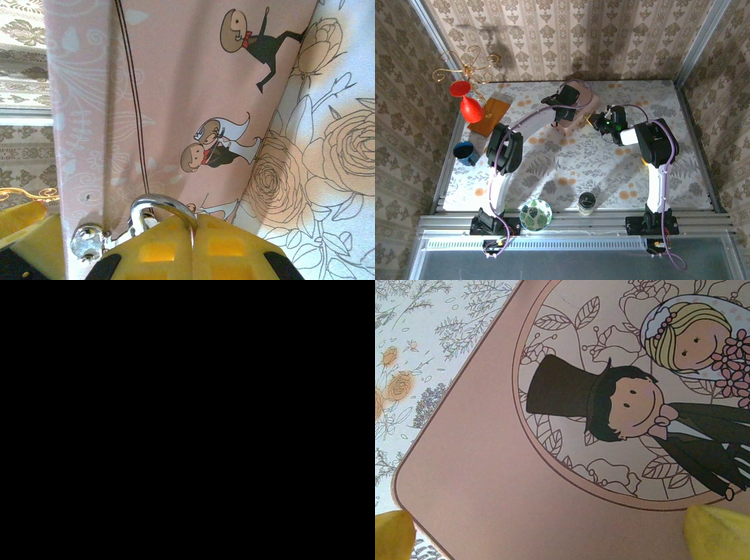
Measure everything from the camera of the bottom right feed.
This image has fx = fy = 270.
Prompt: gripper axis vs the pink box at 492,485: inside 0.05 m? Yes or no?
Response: Yes

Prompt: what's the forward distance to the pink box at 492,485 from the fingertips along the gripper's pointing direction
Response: 24 mm

